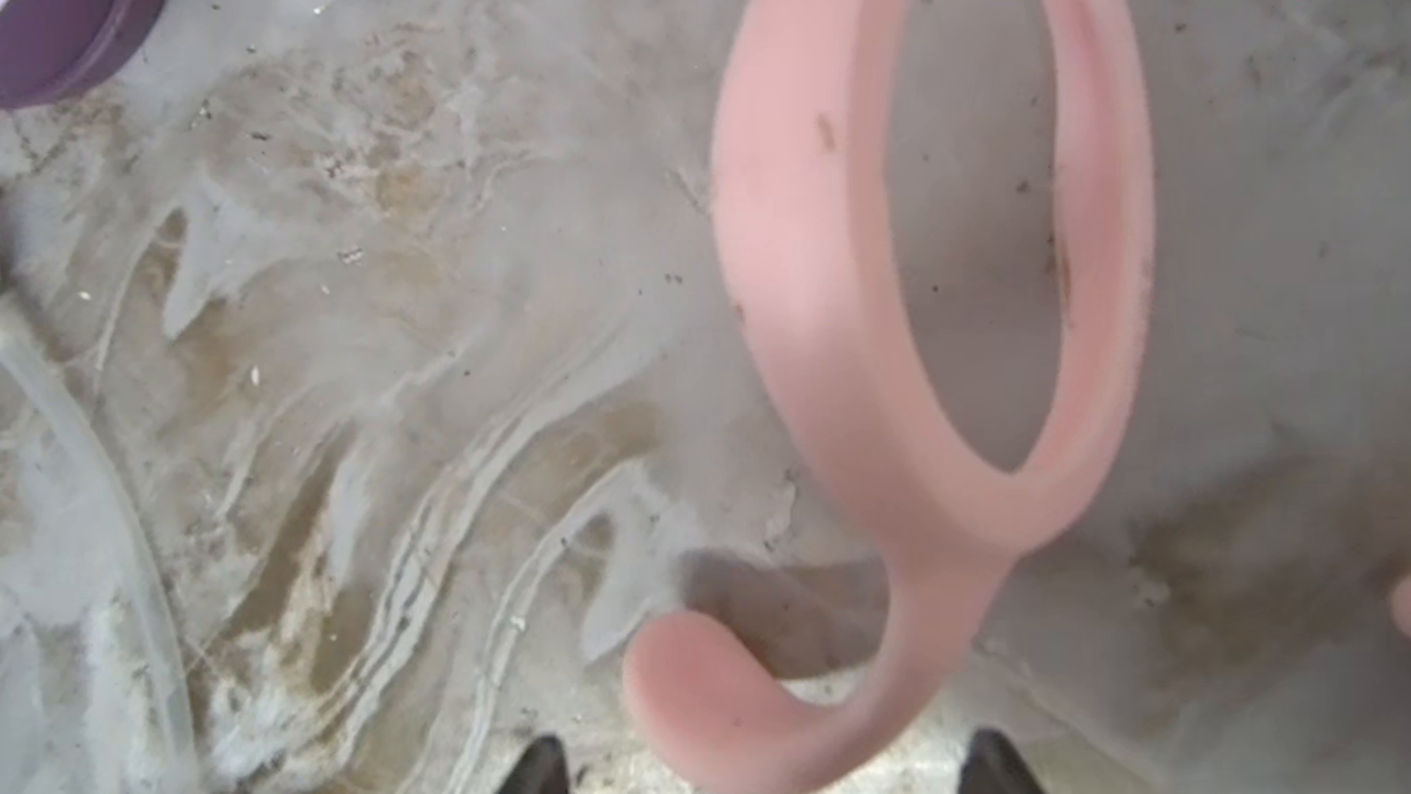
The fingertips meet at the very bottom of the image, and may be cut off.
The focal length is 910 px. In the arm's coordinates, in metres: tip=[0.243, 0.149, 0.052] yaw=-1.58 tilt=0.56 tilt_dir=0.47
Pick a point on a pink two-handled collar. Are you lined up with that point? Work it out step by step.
Pink two-handled collar: pixel (937, 193)
Where the gripper would land: (851, 647)
Offset right in the image ≈ 0.012 m
Offset up in the image ≈ 0.062 m
Image right, in the arm's axes = (cos(yaw), sin(yaw)) = (cos(-1.58), sin(-1.58)) = (-0.009, -1.000)
Image up, in the arm's axes = (-sin(yaw), cos(yaw)) = (1.000, -0.009)
Move = offset right * image right + offset up * image up = 0.012 * (-0.009, -1.000) + 0.062 * (1.000, -0.009) = (0.062, -0.013) m
Goal = tip + move = (0.243, 0.149) + (0.062, -0.013) = (0.305, 0.136) m
Distance to move = sqrt(0.062^2 + (-0.013)^2) = 0.063 m
Lined up (within 0.02 m)? 0.063 >= 0.02, so no
